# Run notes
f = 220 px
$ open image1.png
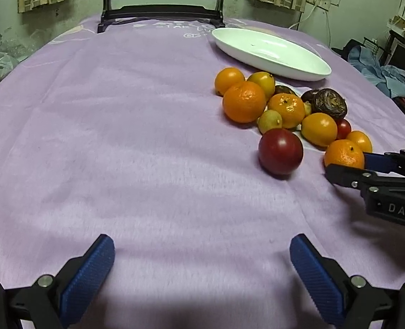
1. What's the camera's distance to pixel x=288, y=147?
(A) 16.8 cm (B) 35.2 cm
(A) 16.8 cm
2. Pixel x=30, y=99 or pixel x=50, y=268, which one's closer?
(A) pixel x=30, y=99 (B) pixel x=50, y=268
(B) pixel x=50, y=268
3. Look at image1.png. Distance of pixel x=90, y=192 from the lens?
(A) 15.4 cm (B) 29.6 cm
(A) 15.4 cm
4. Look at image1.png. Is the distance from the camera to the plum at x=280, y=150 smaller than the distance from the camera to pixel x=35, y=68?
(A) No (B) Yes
(B) Yes
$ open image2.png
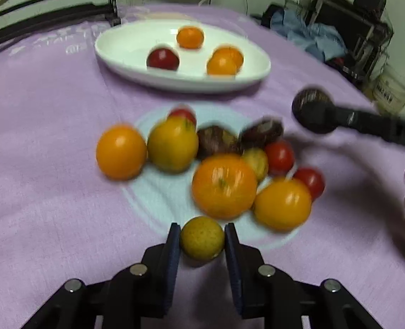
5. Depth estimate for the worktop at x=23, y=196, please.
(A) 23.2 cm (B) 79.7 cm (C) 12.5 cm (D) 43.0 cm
(C) 12.5 cm
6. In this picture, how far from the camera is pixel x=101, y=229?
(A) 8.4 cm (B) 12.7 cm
(B) 12.7 cm
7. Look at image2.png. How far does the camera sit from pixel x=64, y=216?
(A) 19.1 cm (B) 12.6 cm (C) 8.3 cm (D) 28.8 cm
(B) 12.6 cm
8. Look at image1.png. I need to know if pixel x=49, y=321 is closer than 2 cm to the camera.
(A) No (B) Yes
(A) No
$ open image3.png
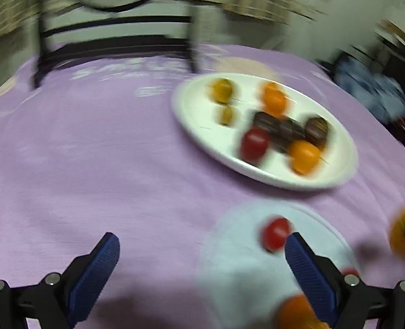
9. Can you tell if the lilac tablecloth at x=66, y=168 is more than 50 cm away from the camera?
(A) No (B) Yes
(A) No
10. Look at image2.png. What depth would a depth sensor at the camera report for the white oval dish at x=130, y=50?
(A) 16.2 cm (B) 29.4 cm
(B) 29.4 cm
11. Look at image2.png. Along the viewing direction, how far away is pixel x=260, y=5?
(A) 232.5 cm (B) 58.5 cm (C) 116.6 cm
(C) 116.6 cm
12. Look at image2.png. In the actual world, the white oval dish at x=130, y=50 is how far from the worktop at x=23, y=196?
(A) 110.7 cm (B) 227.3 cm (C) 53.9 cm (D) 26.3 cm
(D) 26.3 cm
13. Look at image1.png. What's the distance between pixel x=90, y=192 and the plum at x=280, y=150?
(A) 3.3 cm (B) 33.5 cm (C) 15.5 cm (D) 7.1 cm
(C) 15.5 cm
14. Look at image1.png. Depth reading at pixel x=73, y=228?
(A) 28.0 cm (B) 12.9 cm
(B) 12.9 cm
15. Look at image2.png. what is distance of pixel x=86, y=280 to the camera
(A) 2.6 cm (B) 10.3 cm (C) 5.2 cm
(B) 10.3 cm
